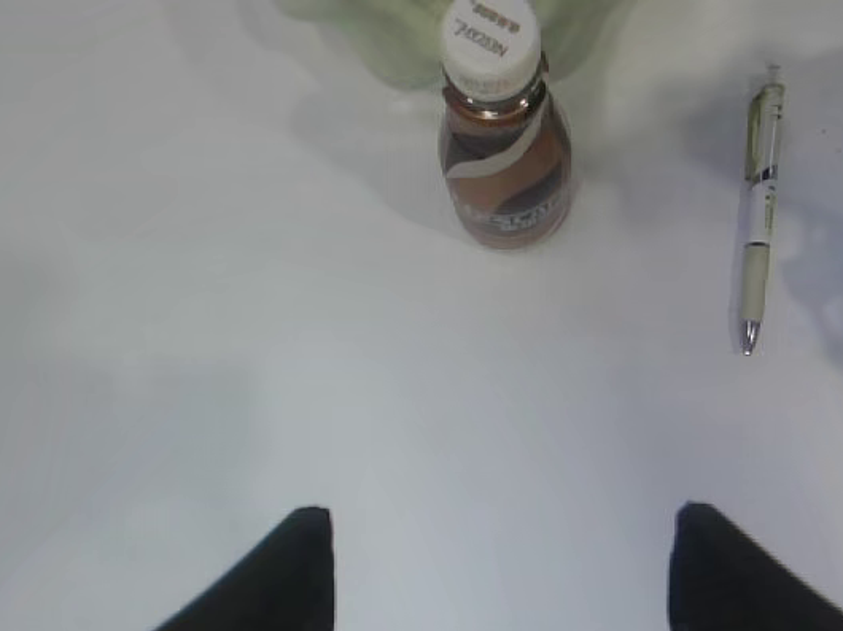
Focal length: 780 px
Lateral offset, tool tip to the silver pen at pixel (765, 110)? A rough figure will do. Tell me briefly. Best guess: 136 mm right.
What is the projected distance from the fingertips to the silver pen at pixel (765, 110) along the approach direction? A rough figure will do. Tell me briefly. 314 mm more.
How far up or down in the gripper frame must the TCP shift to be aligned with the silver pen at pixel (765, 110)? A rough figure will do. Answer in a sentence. Nudge it 46 mm up.
